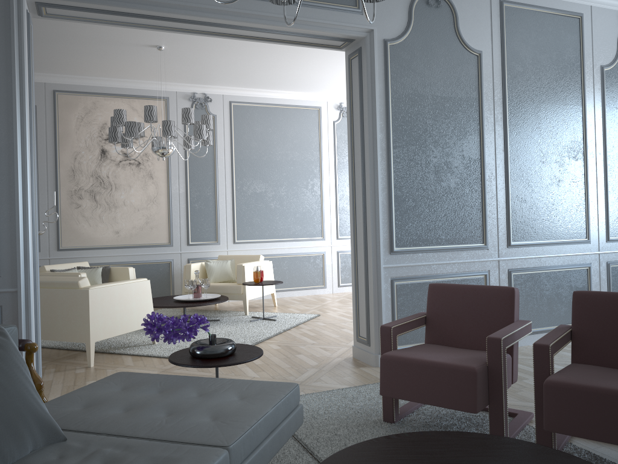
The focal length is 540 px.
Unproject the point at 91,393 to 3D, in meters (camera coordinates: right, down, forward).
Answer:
(-0.78, 0.61, 1.93)

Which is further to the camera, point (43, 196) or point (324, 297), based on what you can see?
point (324, 297)

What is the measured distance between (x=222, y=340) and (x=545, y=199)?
2.88 meters

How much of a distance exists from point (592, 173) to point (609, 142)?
0.33 metres

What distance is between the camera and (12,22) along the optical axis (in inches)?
108

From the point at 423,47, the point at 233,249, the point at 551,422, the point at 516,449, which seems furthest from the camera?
the point at 233,249

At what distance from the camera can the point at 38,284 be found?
2994 millimetres

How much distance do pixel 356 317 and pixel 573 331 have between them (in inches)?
64.9

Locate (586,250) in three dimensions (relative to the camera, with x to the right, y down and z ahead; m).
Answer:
(2.22, 0.22, 4.27)

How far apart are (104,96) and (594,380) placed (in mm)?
5961

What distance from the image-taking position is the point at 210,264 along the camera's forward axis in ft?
20.3

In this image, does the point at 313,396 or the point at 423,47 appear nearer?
the point at 313,396

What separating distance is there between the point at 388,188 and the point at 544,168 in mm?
1392

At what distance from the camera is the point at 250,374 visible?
3.44m

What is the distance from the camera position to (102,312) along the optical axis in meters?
3.90

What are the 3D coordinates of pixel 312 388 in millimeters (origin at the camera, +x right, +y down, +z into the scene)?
(19, 965, 3122)

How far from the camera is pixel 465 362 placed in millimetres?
2213

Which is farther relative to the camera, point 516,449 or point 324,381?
point 324,381

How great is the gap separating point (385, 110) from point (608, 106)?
2116mm

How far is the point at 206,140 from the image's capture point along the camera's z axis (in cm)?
536

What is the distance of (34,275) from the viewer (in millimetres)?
2842

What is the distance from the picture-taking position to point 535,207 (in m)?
4.07

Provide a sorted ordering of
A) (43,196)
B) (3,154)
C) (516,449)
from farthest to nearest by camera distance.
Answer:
1. (43,196)
2. (3,154)
3. (516,449)
